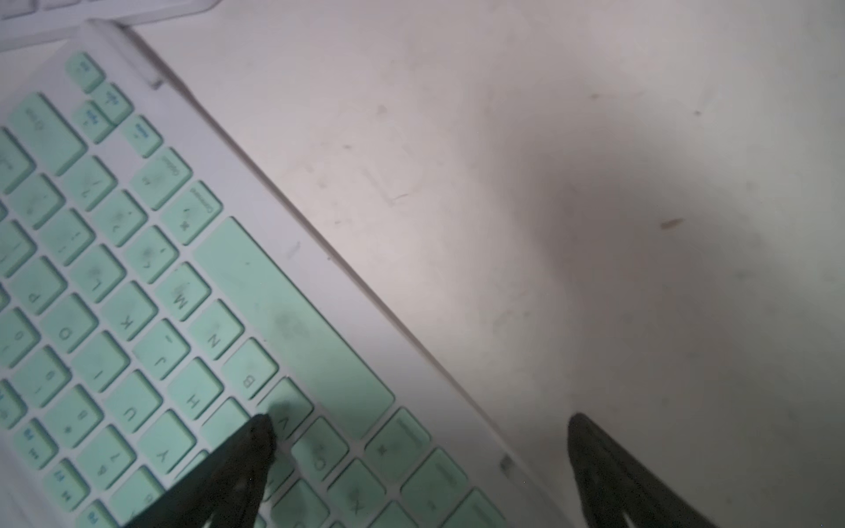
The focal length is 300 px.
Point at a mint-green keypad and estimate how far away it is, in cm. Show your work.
Location: (130, 310)
Endpoints: (112, 295), (143, 326)
Span in pixels = sqrt((143 - 112)**2 + (326 - 295)**2) = 44 px
Physical span ~ 1.4 cm
Depth = focal length * physical span / span in pixels = 300 * 1.4 / 44 = 9.5 cm
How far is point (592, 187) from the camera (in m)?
0.10
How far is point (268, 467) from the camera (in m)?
0.09
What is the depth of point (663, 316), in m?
0.10
